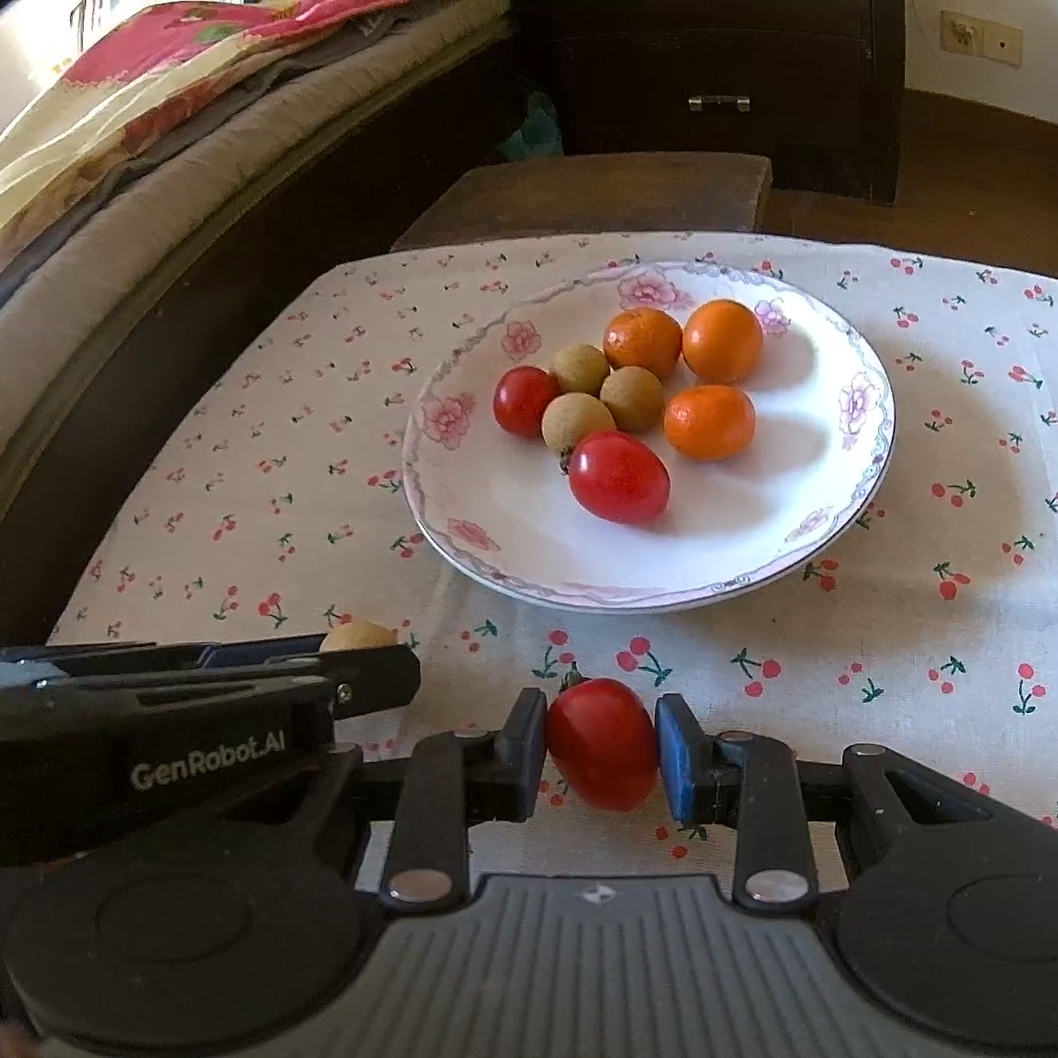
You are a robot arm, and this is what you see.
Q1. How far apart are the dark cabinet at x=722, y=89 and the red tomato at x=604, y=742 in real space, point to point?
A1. Roughly 35.6 inches in a straight line.

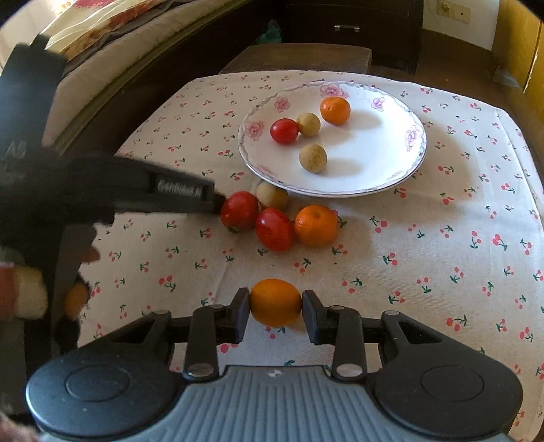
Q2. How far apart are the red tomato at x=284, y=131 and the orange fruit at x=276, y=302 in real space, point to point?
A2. Roughly 6.8 inches in a straight line.

